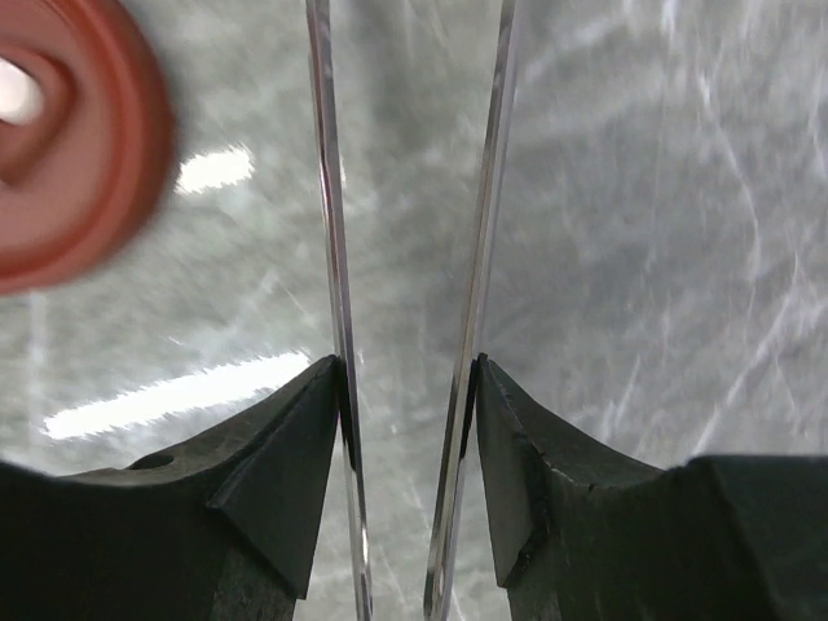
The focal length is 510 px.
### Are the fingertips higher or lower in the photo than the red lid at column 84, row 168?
lower

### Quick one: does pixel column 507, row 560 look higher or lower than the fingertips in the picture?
lower

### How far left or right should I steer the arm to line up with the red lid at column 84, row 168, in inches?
4.1in left

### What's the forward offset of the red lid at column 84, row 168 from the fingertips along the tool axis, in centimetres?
5.6cm

